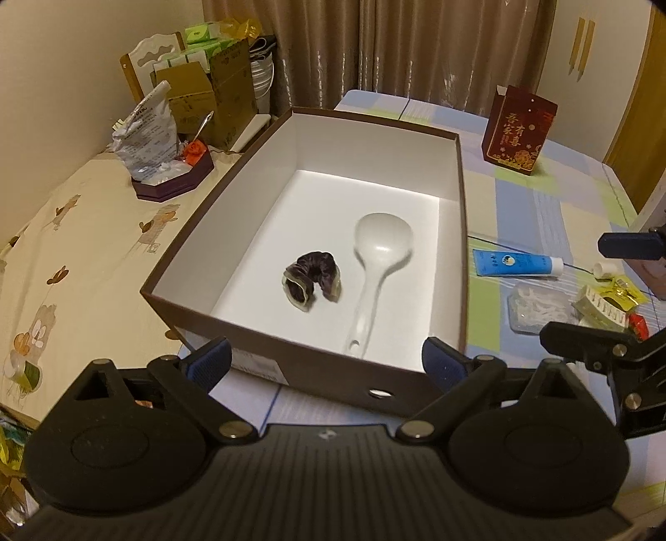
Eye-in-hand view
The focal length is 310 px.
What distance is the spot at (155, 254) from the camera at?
764 mm
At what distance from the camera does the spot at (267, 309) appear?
344 mm
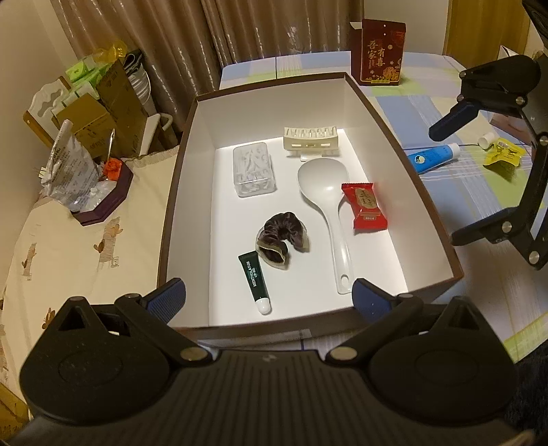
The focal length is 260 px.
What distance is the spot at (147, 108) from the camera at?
1305 mm
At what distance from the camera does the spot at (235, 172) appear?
378 mm
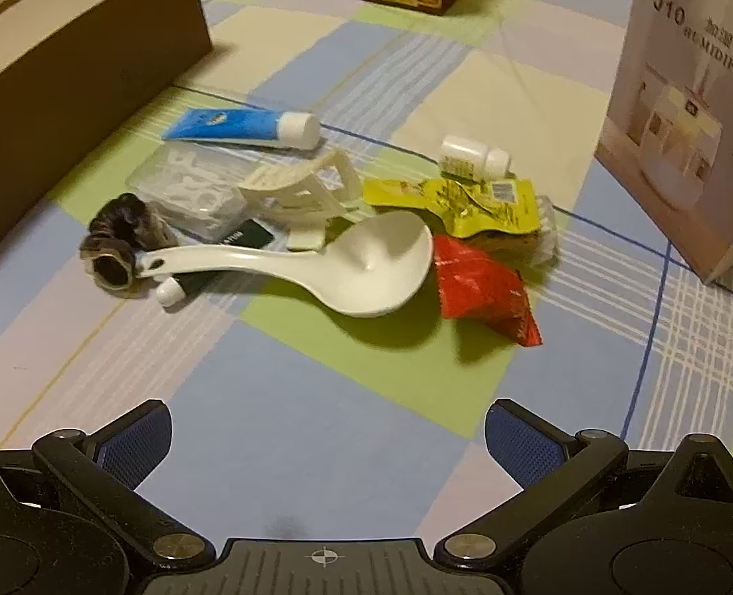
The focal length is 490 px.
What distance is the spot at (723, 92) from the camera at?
203 mm
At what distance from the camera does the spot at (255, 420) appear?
249 mm
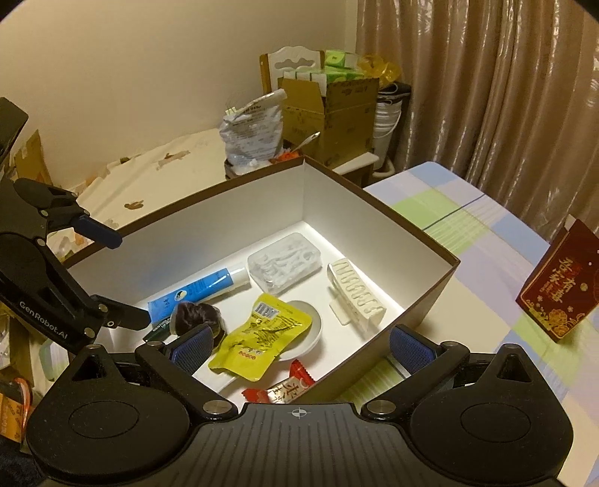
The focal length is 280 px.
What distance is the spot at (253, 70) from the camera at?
1326 mm
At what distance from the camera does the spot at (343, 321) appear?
310 mm
